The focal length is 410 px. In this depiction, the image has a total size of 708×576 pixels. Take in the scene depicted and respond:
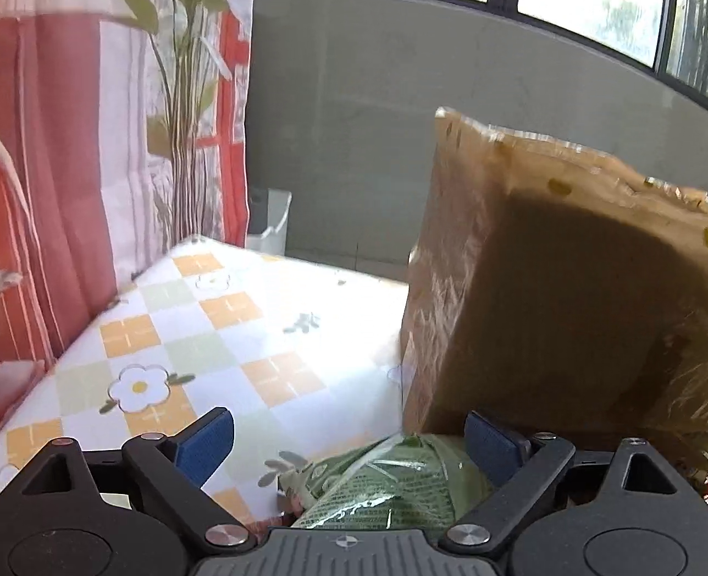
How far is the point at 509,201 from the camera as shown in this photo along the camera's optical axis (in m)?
0.15

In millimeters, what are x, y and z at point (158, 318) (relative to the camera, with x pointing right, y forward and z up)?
(-197, 381, -28)

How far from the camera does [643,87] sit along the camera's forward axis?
1140 millimetres

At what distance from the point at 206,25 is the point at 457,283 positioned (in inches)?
20.97

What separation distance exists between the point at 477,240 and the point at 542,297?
0.126 ft

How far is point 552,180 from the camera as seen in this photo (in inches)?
5.89

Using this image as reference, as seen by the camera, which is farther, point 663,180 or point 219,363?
point 663,180

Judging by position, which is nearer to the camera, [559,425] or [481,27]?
[559,425]

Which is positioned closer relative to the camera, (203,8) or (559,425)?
(559,425)

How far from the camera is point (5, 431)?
0.23 metres

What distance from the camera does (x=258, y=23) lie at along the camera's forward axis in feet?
3.77

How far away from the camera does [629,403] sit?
19.0 centimetres

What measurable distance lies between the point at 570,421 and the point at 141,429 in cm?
29.3

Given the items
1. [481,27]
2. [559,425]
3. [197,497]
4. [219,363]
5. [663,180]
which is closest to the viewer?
[197,497]

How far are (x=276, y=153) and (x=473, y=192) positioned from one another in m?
1.33

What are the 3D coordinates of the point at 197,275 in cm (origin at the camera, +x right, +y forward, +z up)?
(-18.2, 45.6, 1.6)

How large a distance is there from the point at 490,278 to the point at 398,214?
1.36m

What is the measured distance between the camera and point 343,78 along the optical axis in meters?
1.25

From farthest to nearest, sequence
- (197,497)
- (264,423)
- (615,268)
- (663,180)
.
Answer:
(663,180)
(264,423)
(615,268)
(197,497)

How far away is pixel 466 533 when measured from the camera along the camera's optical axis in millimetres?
58

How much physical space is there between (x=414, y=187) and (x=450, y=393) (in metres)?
1.31

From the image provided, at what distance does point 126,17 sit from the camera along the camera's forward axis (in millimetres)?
318

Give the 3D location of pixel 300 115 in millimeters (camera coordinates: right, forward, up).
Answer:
(-178, 1315, 592)
